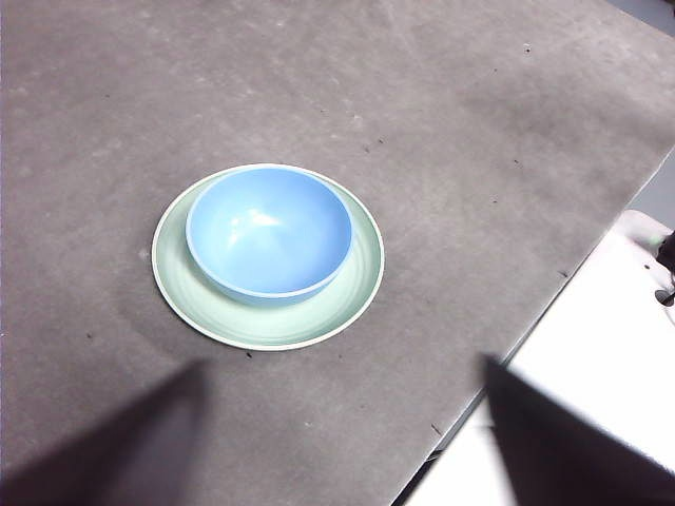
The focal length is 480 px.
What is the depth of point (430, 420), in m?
0.379
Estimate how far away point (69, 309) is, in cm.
38.7
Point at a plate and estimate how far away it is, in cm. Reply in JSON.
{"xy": [353, 291], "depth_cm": 42.5}
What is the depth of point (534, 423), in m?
0.091
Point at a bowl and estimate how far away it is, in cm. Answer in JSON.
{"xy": [268, 232], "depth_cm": 45.3}
